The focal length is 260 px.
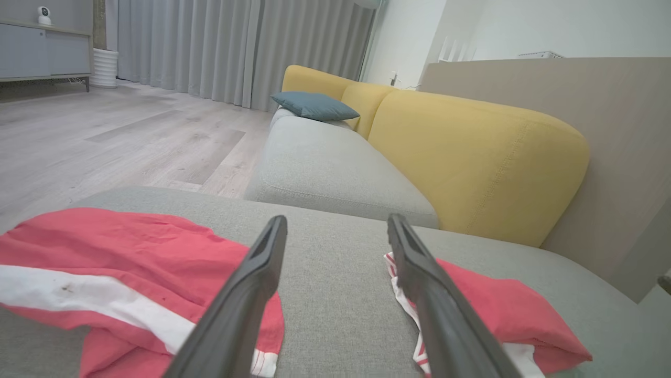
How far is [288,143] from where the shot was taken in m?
0.942

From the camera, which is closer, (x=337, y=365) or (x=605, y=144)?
(x=337, y=365)

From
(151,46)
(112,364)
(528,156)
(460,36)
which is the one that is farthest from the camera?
(151,46)

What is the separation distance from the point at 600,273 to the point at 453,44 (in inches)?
65.75

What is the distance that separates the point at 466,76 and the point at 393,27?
62.19 inches

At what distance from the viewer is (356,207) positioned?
68.3 cm

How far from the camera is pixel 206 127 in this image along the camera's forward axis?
2139 mm

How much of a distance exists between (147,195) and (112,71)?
3159 mm

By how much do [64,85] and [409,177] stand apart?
10.466 feet

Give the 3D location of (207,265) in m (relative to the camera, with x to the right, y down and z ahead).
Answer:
(-0.123, 0.062, 0.243)

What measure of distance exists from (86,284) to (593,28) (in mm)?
1651

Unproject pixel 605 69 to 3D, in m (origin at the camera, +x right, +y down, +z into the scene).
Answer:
(0.792, -0.385, 0.704)

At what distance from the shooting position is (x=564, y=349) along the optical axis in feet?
0.857

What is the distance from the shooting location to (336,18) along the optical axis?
324.2 cm

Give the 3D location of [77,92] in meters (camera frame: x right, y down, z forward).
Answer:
(-2.256, -0.943, 2.119)

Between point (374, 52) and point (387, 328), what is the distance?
11.041ft

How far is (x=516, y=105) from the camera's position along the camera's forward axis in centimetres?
100.3

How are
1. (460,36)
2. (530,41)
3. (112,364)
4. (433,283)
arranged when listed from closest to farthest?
(433,283)
(112,364)
(530,41)
(460,36)

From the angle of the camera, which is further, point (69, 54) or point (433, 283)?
point (69, 54)

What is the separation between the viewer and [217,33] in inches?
121.79

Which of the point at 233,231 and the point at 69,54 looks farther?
the point at 69,54

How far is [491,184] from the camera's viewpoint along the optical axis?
677 mm

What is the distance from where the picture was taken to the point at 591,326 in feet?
1.193
